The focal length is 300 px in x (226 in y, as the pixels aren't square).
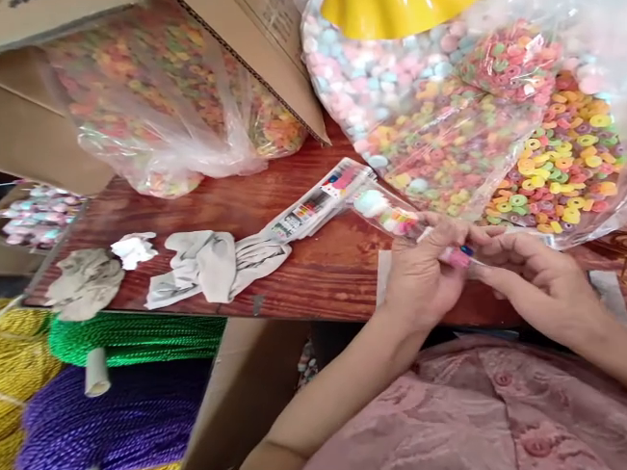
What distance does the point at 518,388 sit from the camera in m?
0.23

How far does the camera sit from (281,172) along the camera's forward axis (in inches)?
20.37

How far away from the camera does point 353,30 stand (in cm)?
37.2

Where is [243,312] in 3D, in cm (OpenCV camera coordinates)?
(-8.3, 12.9, 45.3)

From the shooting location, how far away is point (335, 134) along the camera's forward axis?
1.598 feet

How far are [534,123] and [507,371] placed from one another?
0.32 m

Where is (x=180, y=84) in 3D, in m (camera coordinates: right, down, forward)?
(-0.218, -0.337, 0.546)

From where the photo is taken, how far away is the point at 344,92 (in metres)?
0.43

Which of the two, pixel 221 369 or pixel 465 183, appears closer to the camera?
pixel 465 183

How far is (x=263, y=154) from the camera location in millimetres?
485

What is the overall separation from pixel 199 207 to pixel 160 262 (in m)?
0.13

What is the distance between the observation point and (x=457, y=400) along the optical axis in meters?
0.22

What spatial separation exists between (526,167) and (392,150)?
7.04 inches

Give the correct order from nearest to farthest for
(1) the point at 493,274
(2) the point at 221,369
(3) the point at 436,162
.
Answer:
(1) the point at 493,274, (3) the point at 436,162, (2) the point at 221,369

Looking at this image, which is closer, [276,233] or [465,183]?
[465,183]

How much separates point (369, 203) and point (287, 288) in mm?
225

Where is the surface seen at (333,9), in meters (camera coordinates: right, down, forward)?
(0.021, -0.414, 0.377)

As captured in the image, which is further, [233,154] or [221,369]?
[221,369]

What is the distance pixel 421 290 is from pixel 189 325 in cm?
92.0

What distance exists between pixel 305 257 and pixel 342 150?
8.83 inches

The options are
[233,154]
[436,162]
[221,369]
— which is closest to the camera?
[436,162]

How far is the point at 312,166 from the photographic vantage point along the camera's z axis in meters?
0.49

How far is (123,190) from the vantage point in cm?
71.8
